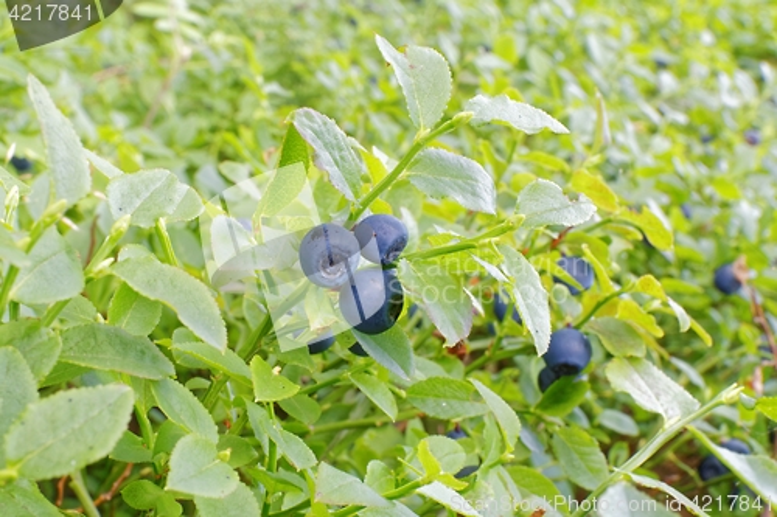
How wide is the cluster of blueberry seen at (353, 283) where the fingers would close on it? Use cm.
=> 1.1 centimetres
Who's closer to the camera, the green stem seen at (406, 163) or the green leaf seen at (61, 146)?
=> the green leaf
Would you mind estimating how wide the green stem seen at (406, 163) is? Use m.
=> 0.001 metres
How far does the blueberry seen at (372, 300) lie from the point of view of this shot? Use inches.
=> 5.5 inches
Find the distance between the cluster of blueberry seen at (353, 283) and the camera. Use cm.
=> 14.0 centimetres
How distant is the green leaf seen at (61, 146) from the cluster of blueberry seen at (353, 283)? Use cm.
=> 3.7 centimetres
